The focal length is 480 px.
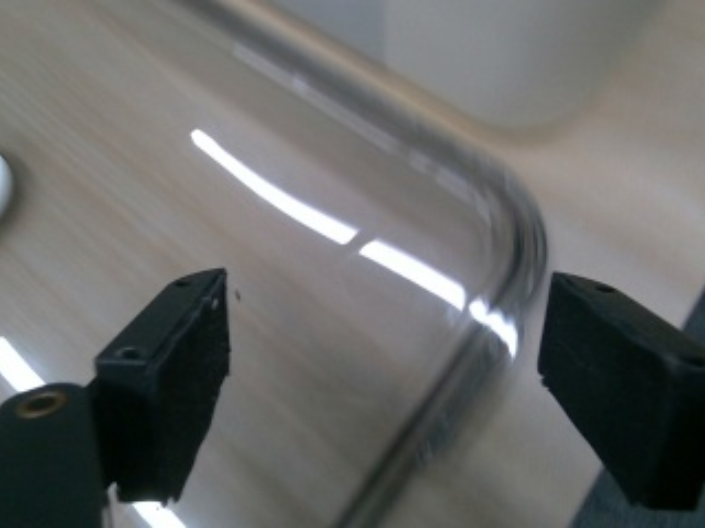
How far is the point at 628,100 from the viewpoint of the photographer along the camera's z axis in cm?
15.5

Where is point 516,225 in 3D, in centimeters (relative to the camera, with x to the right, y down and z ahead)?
(4.8, -1.1, 14.1)

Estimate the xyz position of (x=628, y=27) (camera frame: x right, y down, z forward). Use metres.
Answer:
(0.094, -0.081, 0.165)

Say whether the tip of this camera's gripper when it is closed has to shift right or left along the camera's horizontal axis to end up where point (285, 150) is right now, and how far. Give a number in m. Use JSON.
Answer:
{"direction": "left", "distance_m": 0.027}

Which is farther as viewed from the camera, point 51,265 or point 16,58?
point 16,58

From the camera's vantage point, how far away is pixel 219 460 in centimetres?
12.1

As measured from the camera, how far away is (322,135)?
15.4cm

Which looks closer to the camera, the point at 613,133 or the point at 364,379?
the point at 364,379

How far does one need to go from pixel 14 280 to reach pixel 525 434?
151 millimetres

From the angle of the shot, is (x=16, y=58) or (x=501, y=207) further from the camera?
(x=16, y=58)

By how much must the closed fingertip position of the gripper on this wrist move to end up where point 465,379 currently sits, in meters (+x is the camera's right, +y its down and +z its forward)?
(0.024, 0.024, 0.014)

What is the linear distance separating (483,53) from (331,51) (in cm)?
5.2

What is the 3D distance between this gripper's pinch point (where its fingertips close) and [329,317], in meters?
0.03

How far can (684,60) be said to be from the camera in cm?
16.0

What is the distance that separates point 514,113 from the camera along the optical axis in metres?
0.15

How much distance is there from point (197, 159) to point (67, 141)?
0.05 m

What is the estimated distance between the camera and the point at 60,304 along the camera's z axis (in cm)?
13.7

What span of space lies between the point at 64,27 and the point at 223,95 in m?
0.07

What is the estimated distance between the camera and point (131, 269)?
14.0 cm

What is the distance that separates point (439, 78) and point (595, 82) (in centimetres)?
5.1

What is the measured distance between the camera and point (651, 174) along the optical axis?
14.6cm

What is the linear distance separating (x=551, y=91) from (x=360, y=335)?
4.02 inches

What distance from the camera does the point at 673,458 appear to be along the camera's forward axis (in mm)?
67

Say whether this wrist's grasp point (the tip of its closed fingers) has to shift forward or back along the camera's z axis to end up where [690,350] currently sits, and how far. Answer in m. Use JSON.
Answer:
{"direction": "back", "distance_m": 0.044}

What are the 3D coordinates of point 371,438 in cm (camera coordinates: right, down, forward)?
(0.5, 4.4, 12.2)
